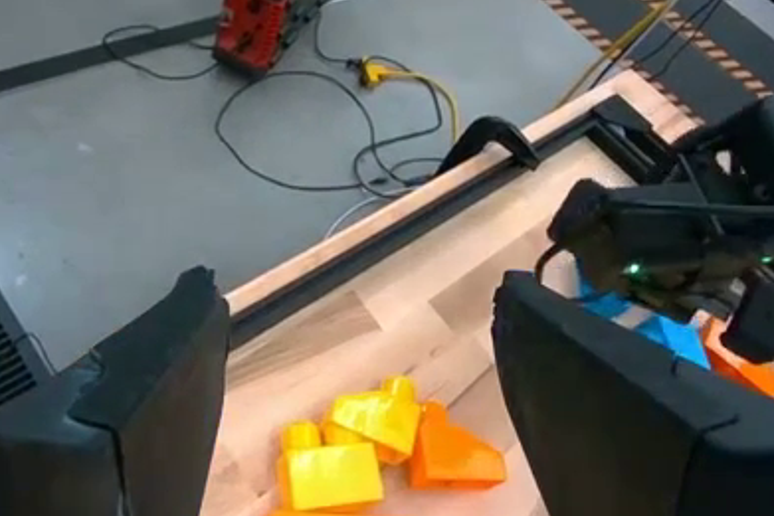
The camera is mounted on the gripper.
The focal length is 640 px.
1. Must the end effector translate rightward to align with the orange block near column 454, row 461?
yes
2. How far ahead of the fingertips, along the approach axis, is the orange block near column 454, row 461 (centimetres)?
26
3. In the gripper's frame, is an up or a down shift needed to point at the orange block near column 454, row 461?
down
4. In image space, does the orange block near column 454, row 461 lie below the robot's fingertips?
yes
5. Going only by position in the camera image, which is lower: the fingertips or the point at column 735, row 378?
the point at column 735, row 378
